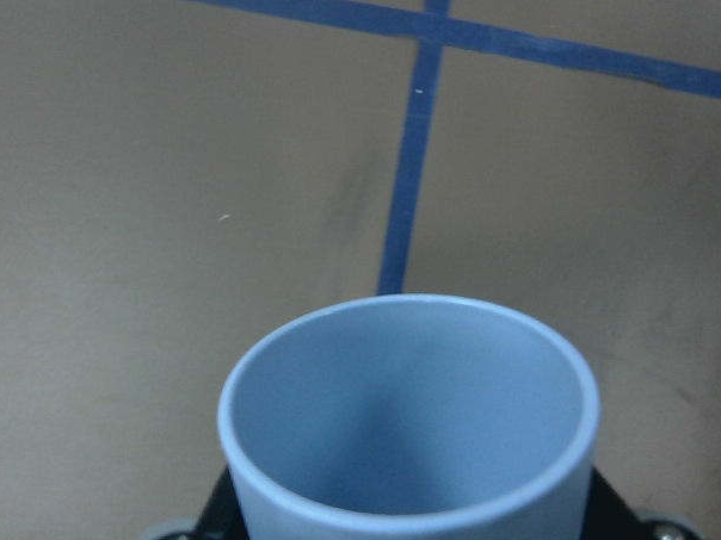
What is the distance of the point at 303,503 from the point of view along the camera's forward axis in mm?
109

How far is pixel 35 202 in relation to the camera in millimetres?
203

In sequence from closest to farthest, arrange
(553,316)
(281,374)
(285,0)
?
(281,374), (285,0), (553,316)

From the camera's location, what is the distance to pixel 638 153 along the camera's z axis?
0.213 metres

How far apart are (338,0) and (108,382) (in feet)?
0.548

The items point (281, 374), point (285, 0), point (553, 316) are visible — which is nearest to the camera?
point (281, 374)

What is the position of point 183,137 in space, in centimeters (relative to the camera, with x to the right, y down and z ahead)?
(-6.5, -4.8, 20.2)

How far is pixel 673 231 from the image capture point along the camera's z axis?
0.717ft

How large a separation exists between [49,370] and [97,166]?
0.080 meters

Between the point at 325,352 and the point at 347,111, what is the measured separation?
8.9 centimetres

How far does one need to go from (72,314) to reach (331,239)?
102 millimetres

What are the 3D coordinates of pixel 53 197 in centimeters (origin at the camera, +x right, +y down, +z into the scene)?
(-11.3, -2.7, 20.3)

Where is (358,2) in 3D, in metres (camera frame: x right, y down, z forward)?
(-0.001, -0.096, 0.199)

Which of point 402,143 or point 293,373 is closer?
point 293,373

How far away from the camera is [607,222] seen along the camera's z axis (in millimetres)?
216

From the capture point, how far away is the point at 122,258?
20.7cm

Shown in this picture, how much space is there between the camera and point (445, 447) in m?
0.188

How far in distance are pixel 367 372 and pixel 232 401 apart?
4.6 centimetres

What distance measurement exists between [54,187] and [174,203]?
1.71 inches

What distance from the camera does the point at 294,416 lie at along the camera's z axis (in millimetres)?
177

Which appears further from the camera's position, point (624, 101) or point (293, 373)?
point (624, 101)

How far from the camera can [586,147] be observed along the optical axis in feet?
0.694

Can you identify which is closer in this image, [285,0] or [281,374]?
[281,374]
